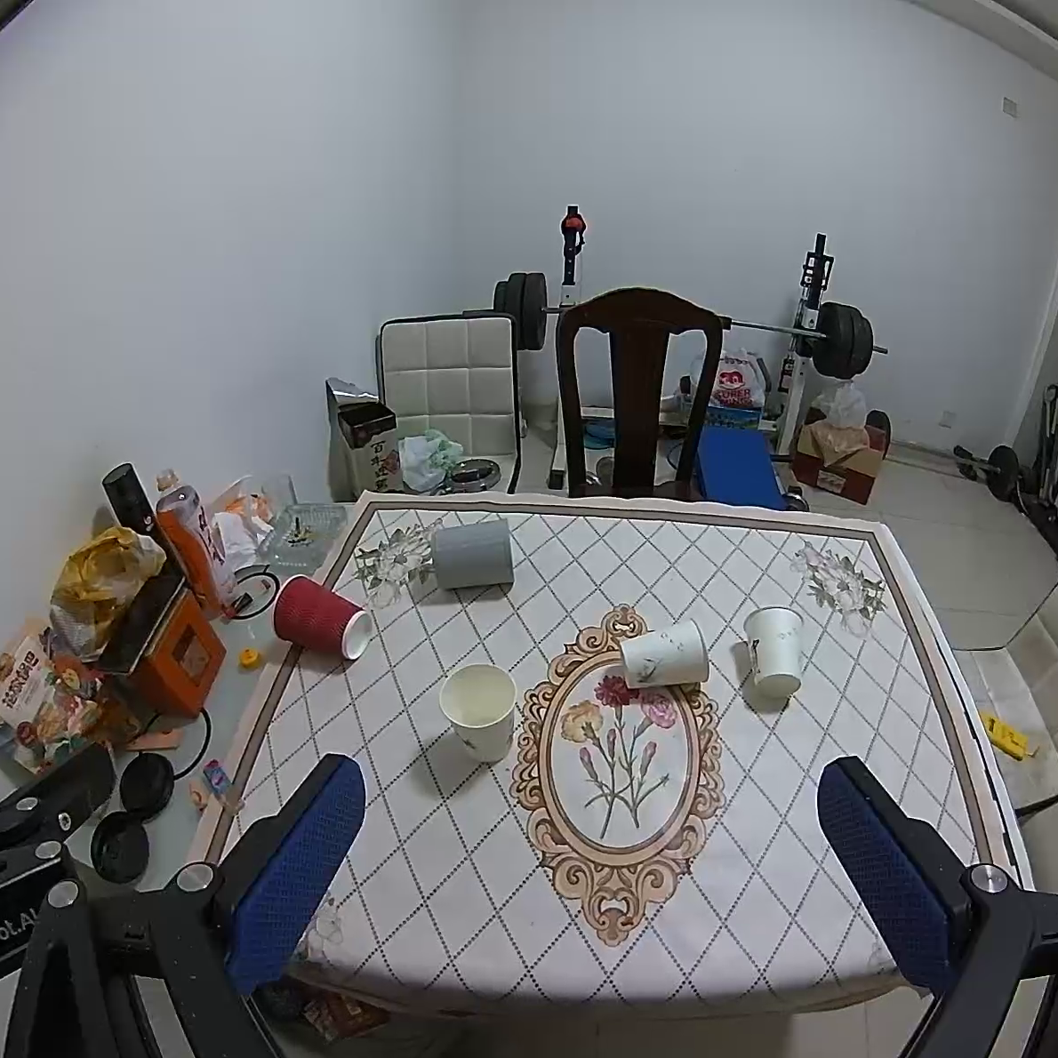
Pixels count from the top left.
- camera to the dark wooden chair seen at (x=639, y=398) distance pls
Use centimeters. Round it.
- 137 cm.
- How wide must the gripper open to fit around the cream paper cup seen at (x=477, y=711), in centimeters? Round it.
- 7 cm.
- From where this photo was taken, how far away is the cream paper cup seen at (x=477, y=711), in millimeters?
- 526 mm.
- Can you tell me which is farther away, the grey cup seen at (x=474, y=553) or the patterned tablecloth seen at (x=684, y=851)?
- The grey cup.
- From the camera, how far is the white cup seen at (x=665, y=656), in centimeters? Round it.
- 59 cm.
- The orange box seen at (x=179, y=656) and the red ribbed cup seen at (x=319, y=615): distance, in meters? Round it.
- 0.20 m.
